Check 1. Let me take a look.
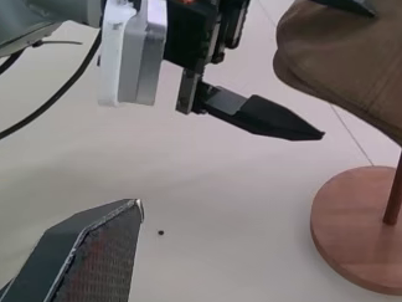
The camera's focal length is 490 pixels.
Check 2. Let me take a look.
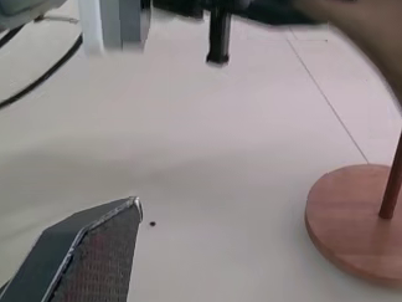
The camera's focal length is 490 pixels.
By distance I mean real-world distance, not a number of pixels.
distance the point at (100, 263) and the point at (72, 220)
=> around 1.0 centimetres
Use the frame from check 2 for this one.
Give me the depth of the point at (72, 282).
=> around 6.9 centimetres
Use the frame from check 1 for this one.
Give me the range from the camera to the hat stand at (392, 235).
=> around 40.2 centimetres
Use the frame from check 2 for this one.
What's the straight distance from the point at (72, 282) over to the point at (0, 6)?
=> around 33.5 centimetres
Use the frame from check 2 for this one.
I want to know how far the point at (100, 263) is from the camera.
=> around 7.9 centimetres
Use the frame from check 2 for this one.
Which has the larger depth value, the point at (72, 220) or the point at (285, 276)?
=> the point at (285, 276)
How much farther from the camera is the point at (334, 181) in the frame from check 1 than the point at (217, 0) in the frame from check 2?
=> 15.6 centimetres
